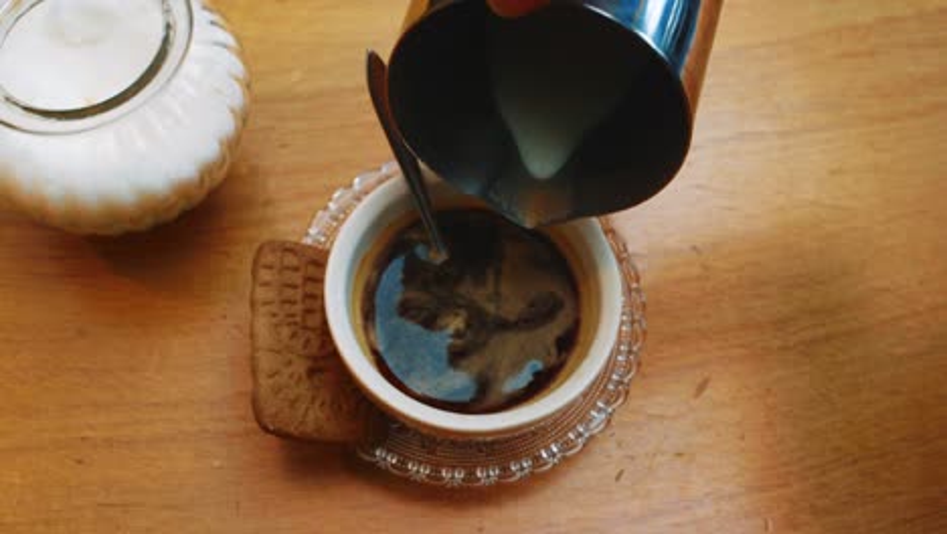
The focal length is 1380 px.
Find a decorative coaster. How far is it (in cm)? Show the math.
Pixel: (514, 448)
Edges: (304, 241), (587, 439)
Span in pixels = √((587 − 304)² + (439 − 241)²) = 345 px
Real span ≈ 10.5 cm
Distance from the camera = focal length × real span ÷ span in pixels = 1380 × 10.5 ÷ 345 = 42.0 cm
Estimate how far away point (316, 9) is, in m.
0.49
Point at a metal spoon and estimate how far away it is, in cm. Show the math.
Pixel: (403, 152)
Edges: (369, 51), (442, 261)
Span in pixels = √((442 − 369)² + (261 − 51)²) = 222 px
Real span ≈ 6.6 cm
Distance from the camera = focal length × real span ÷ span in pixels = 1380 × 6.6 ÷ 222 = 41.0 cm
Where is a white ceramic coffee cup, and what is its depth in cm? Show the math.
Pixel: (434, 417)
Edges: (326, 286), (612, 348)
Span in pixels = √((612 − 326)² + (348 − 286)²) = 293 px
Real span ≈ 8.6 cm
Distance from the camera = focal length × real span ÷ span in pixels = 1380 × 8.6 ÷ 293 = 40.5 cm
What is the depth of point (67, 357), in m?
0.44
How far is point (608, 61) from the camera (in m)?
0.40
